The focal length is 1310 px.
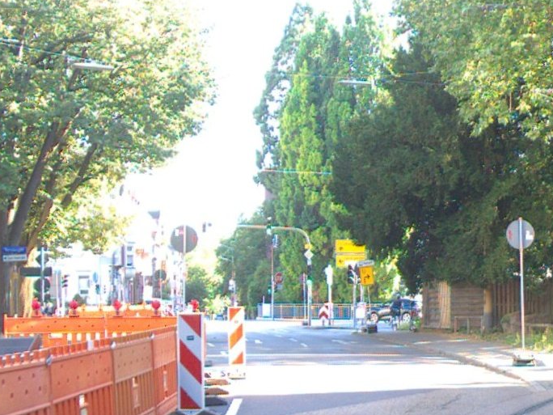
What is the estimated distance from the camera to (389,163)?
46394 mm

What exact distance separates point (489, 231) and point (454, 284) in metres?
5.04

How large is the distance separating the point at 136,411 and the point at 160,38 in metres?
36.8

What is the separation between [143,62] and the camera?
48359 mm

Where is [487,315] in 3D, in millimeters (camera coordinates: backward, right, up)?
(-46356, 7581, -3659)

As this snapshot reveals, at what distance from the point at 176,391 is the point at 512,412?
4.53 meters

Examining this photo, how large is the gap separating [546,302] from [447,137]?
22.6 ft

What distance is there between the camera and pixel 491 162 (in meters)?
45.1

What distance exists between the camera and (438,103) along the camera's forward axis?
46.4 meters

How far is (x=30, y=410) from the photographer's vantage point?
9.28 metres

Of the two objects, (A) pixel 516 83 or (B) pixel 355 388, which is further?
(A) pixel 516 83

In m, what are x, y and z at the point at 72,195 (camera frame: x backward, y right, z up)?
(-57.01, -8.55, 0.46)

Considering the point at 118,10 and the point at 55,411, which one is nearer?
the point at 55,411

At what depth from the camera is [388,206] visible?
4747cm

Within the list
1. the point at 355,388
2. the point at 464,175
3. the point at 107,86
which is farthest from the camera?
the point at 107,86

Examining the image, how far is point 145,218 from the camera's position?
6758cm

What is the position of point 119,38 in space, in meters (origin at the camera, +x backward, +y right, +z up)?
(-45.51, -5.24, 5.41)

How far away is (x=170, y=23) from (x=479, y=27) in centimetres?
1634

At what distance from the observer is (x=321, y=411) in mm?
17567

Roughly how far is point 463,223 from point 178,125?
1185cm

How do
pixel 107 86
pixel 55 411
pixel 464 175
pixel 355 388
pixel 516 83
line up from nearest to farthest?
pixel 55 411
pixel 355 388
pixel 516 83
pixel 464 175
pixel 107 86

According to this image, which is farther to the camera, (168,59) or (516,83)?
(168,59)

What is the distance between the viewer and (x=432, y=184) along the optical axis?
144ft
